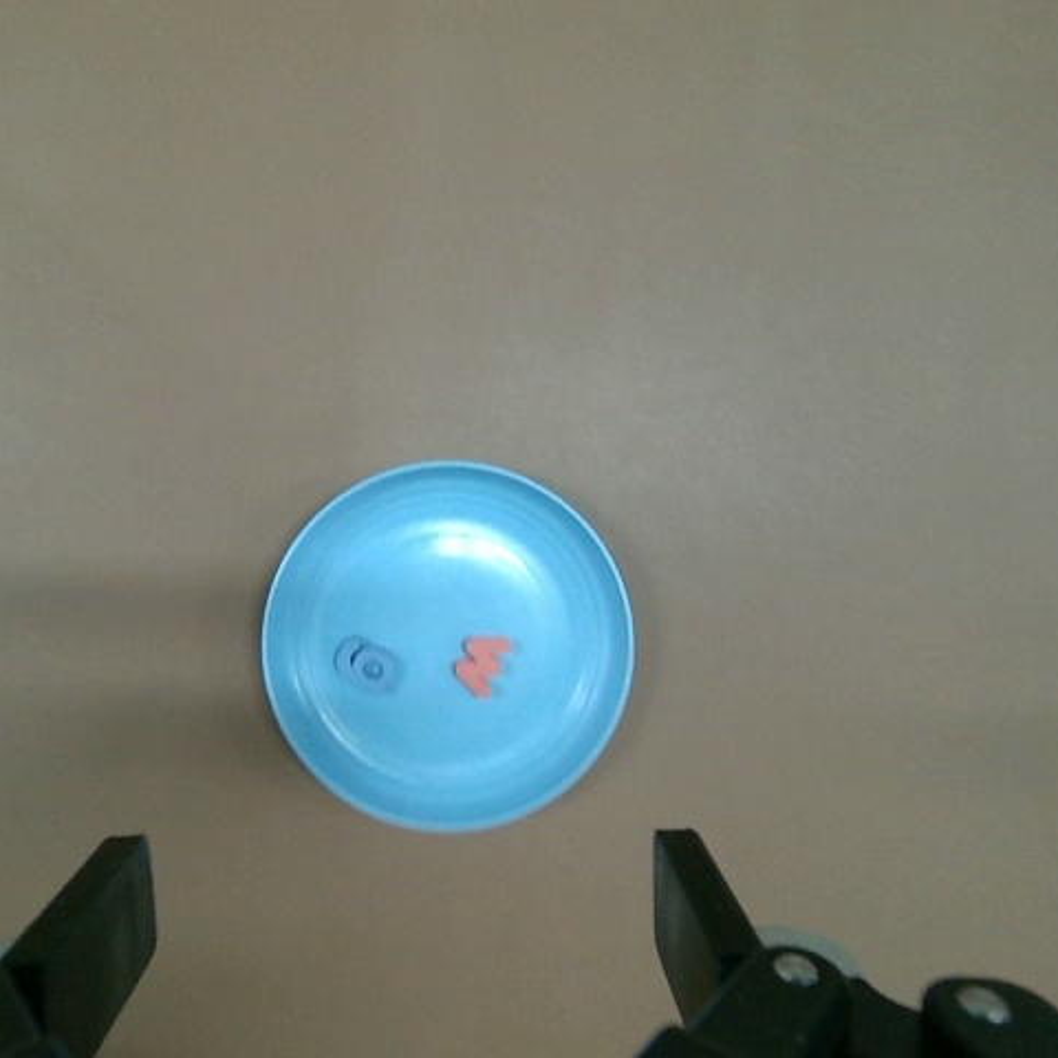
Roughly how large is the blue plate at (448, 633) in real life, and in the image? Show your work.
True size ≈ 19.7 cm
Edges: (263, 646), (633, 646)
Apparent size = 633 - 263 = 370 px
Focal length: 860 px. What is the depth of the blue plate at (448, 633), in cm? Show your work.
Distance from the camera = focal length * true size / apparent size = 860 * 19.7 / 370 = 45.8 cm
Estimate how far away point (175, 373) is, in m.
0.471
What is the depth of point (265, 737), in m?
0.478
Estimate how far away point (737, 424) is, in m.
0.474
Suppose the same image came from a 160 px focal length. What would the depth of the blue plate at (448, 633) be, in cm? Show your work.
Distance from the camera = focal length * true size / apparent size = 160 * 19.7 / 370 = 8.5 cm
